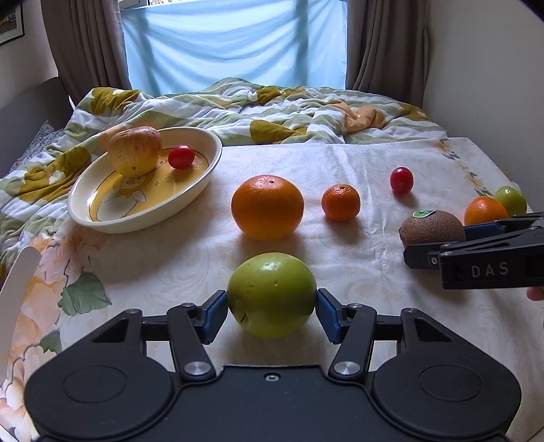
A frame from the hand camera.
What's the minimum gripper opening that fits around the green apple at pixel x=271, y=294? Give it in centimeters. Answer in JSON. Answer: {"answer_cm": 4.8}
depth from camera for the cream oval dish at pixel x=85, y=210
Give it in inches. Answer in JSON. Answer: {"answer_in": 9.2}
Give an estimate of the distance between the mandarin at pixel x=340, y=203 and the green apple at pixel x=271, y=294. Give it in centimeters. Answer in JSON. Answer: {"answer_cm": 12.4}
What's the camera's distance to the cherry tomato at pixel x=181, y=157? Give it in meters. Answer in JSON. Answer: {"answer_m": 0.272}
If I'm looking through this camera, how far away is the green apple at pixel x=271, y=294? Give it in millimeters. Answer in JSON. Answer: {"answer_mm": 120}
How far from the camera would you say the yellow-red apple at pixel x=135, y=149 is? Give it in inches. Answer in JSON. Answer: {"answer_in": 9.6}
